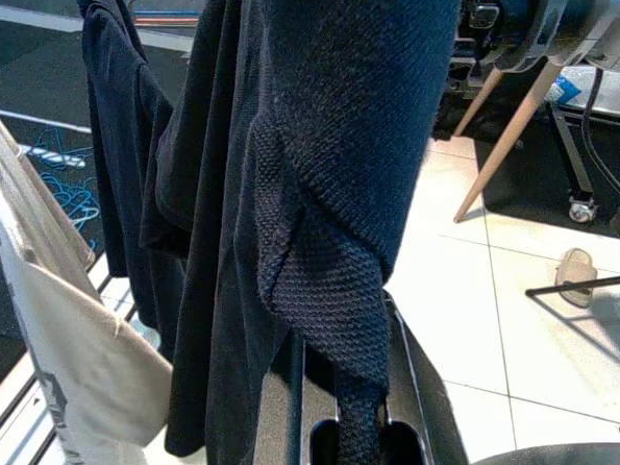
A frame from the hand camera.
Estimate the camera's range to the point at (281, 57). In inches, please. 2.8 in.
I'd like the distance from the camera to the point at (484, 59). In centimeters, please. 23.3 cm.
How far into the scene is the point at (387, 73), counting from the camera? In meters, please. 0.065 m.
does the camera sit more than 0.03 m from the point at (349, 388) Yes.
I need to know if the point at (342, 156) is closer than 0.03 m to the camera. No.
